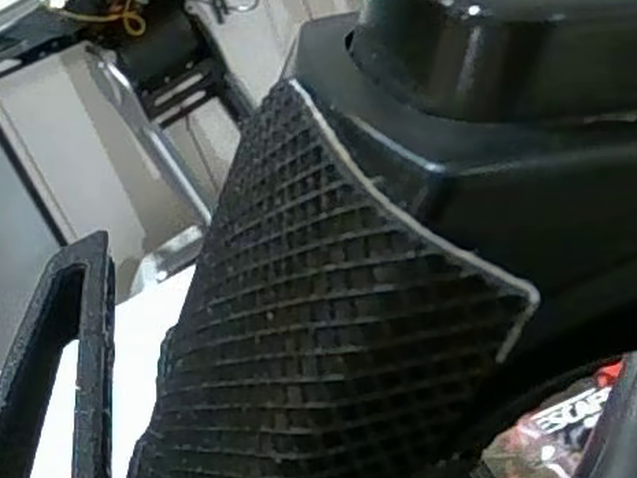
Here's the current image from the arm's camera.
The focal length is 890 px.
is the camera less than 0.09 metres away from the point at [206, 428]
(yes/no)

Yes

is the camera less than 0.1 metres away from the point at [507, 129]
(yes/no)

Yes

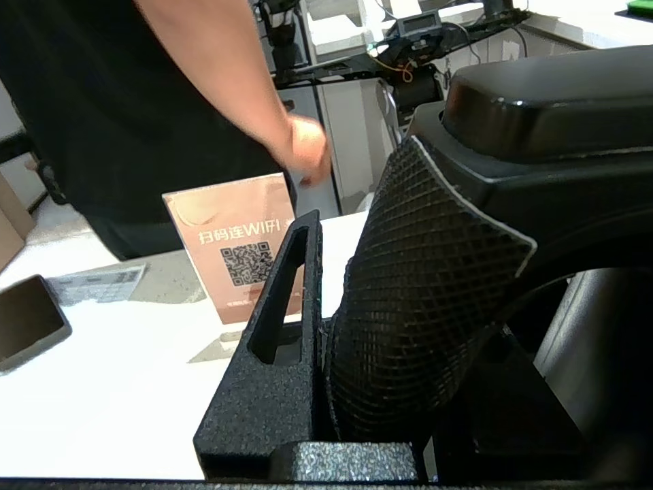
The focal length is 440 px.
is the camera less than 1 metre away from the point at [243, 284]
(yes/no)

Yes

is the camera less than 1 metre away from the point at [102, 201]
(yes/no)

Yes

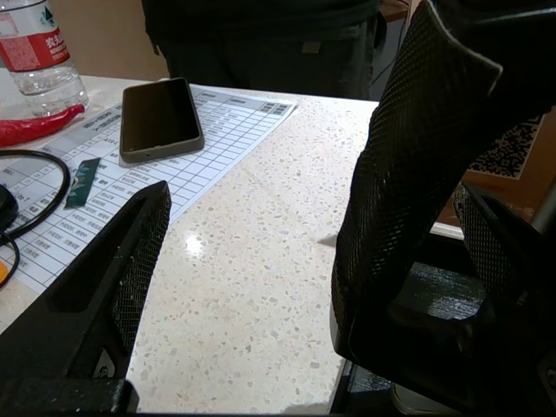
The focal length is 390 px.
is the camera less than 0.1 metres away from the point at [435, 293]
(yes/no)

No

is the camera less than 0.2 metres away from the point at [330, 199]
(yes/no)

No

